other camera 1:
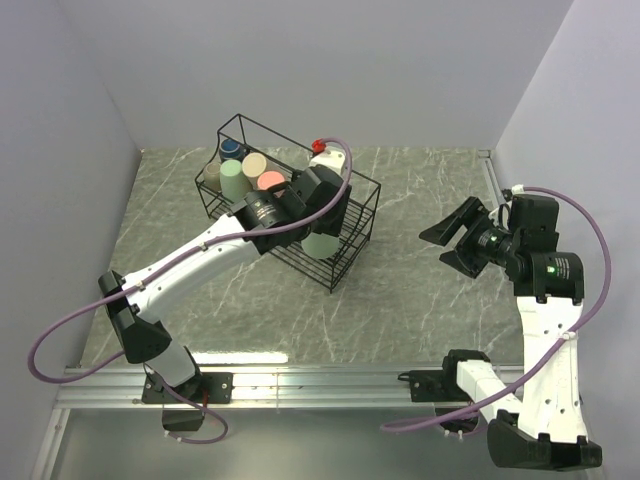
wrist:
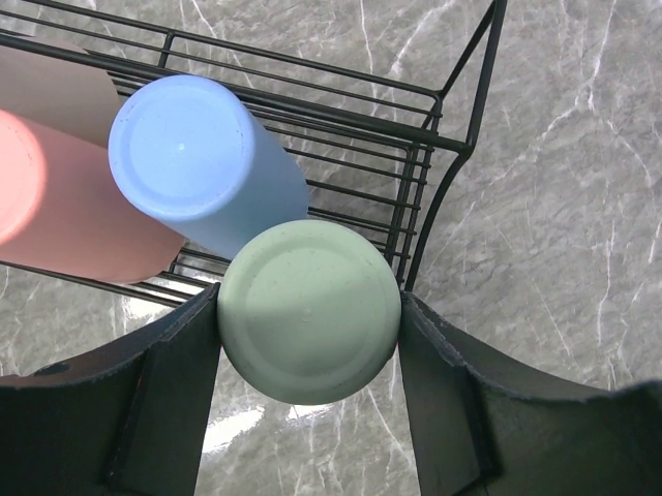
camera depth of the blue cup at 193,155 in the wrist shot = 6 inches
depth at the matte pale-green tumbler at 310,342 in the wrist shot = 5 inches
